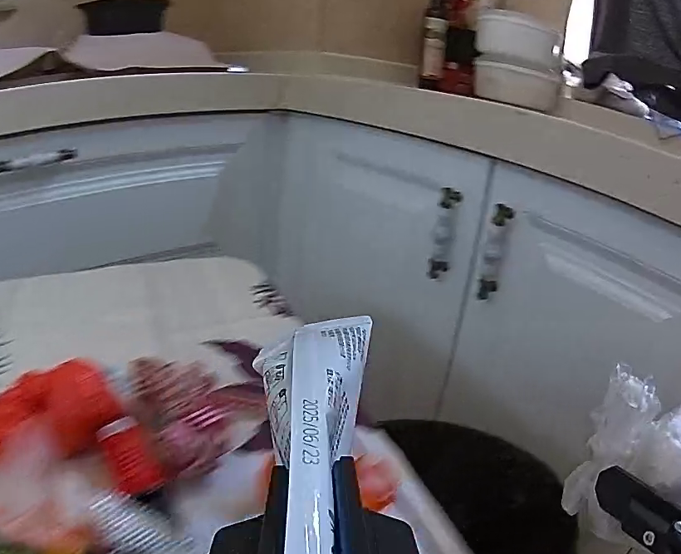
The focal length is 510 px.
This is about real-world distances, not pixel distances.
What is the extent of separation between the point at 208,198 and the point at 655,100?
0.866 m

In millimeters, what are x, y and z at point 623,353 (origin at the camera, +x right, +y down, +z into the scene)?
(307, 72, 487)

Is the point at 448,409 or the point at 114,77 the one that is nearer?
the point at 114,77

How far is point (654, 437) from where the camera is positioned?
0.538 ft

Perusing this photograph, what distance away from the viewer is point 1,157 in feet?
1.805

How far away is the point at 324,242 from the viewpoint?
0.834 m

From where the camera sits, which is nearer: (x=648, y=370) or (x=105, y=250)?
(x=648, y=370)

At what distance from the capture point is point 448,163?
2.034ft

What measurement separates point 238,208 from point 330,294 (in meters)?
0.212

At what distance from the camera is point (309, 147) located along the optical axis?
2.675 feet

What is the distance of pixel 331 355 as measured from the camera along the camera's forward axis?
135 millimetres

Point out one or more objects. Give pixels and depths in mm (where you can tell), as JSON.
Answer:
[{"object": "orange wrapper", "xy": [55, 415]}, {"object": "flat silver foil sachet", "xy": [316, 411], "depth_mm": 118}]

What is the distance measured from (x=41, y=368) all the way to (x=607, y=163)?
51.3 centimetres

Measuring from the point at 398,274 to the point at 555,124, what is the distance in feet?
1.064

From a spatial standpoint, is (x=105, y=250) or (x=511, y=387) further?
(x=105, y=250)

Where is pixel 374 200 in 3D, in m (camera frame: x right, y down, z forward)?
(0.050, -0.111, 0.733)

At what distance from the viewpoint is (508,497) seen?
1.740 feet

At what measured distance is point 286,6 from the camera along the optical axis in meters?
0.950
